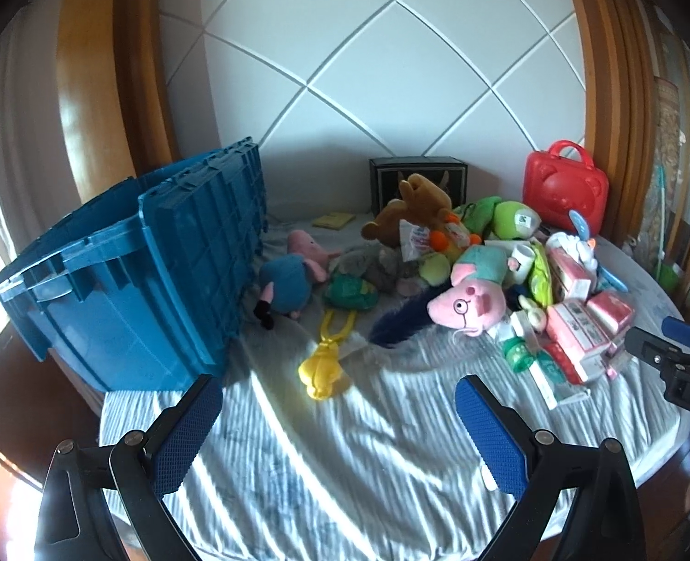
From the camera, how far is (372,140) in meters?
0.802

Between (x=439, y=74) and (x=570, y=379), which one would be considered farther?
(x=439, y=74)

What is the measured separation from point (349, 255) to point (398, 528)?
436mm

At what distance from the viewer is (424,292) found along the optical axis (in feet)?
1.636

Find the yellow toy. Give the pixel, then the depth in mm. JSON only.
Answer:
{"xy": [322, 371], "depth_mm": 349}

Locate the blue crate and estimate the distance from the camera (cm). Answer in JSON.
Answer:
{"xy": [152, 283], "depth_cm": 24.8}

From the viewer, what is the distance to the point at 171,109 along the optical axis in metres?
0.673

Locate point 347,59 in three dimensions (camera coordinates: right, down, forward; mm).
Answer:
(12, -653, 653)

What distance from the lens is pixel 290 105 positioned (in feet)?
2.383

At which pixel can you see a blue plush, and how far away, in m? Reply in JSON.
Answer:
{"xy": [285, 286], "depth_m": 0.483}

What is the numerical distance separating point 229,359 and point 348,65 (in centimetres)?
82.6

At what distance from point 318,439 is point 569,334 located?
16.10 inches

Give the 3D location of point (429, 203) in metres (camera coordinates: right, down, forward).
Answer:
(0.166, -0.153, 0.534)

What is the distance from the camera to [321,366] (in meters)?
0.356

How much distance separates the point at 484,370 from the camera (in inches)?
14.80

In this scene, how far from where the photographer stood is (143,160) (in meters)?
0.662

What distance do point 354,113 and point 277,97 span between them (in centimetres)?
23.6

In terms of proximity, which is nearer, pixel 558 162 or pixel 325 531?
pixel 325 531

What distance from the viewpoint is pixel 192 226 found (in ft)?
0.895

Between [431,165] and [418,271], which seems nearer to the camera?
[418,271]
